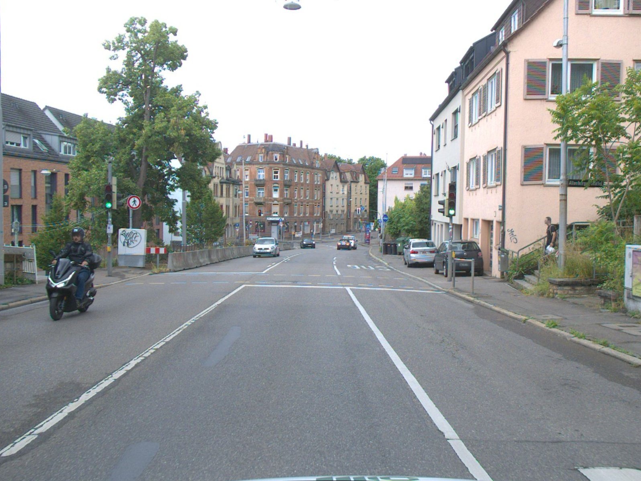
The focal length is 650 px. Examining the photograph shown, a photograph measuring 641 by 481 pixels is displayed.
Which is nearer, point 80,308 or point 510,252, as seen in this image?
point 80,308

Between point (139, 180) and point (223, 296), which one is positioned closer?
point (223, 296)

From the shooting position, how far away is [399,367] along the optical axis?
788cm

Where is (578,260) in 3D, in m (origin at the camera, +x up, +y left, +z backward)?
(-0.53, -7.11, -17.67)

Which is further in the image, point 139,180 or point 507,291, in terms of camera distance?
point 139,180

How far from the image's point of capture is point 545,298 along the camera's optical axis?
1748cm

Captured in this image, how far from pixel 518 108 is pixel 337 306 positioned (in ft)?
40.2

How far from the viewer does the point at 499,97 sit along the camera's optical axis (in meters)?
25.2

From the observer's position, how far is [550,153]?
924 inches

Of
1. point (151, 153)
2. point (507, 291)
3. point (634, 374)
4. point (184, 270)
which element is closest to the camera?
point (634, 374)

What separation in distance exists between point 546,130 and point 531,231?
139 inches

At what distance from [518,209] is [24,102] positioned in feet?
177

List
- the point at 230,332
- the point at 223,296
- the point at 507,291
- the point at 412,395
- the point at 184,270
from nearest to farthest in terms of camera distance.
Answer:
the point at 412,395, the point at 230,332, the point at 223,296, the point at 507,291, the point at 184,270

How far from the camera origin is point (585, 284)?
55.7 feet

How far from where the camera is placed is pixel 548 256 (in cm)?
1948

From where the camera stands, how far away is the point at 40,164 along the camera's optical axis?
55.2 meters

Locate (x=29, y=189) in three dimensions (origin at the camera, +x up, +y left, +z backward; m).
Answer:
(4.02, 23.97, -53.77)

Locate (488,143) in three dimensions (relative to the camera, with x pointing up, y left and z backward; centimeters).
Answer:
(392, -712, -2724)

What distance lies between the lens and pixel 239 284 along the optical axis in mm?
21169

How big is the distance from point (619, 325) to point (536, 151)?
41.5 ft

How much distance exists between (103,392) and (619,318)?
1022cm

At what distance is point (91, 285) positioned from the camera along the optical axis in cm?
1326

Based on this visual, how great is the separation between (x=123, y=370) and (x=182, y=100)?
2996 cm
